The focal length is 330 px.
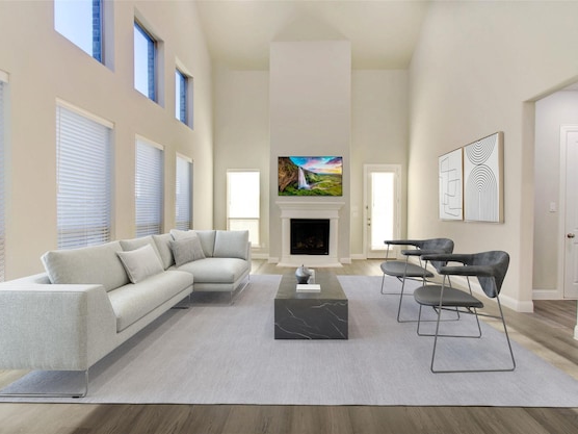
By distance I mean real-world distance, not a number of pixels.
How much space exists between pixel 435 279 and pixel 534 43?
362 cm

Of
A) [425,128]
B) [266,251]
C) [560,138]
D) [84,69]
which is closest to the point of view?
[84,69]

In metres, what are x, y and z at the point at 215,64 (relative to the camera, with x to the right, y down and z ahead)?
(-1.80, -3.76, 8.21)

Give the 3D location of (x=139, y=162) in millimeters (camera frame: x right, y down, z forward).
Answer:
(-2199, -796, 4945)

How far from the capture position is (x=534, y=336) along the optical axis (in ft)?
9.88

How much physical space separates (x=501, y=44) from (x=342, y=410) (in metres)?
4.53

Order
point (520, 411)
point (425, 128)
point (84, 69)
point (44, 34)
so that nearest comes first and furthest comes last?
point (520, 411), point (44, 34), point (84, 69), point (425, 128)

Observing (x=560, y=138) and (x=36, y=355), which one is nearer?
(x=36, y=355)

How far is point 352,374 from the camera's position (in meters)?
2.30

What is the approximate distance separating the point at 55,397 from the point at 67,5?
3.62m

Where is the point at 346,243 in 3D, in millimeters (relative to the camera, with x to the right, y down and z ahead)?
(1294, 584, 7418)

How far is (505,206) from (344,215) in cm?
357

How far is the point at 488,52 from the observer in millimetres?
4357

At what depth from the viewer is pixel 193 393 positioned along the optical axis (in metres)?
2.06

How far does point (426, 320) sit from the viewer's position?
3.47 m

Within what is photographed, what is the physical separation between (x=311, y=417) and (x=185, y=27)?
22.6 ft

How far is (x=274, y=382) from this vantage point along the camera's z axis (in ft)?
7.18

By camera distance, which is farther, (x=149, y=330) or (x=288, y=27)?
(x=288, y=27)

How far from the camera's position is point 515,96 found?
3820 mm

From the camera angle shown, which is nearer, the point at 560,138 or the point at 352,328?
the point at 352,328

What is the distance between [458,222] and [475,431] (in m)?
4.00

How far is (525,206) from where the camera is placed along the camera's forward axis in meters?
3.72

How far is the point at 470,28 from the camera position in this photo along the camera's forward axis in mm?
4822
